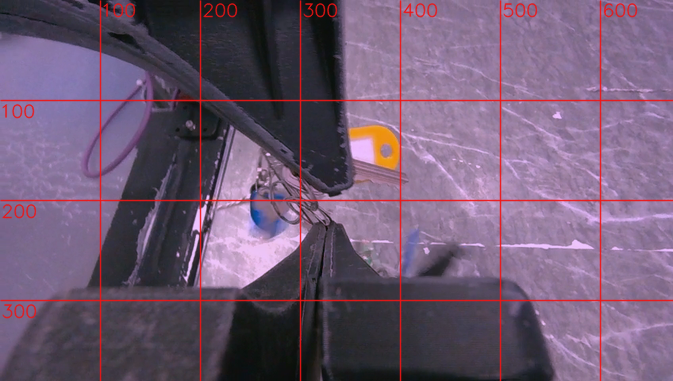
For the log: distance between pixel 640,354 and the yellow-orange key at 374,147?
36.1 cm.
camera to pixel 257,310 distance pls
4.2 cm.
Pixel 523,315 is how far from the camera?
3.2 cm.
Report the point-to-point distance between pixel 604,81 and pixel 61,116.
79.2 cm.
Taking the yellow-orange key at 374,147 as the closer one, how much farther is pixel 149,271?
25.3 cm.
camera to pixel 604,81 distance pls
46.8 cm.
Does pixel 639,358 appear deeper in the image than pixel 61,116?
No.
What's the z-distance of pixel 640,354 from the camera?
31.9 cm.
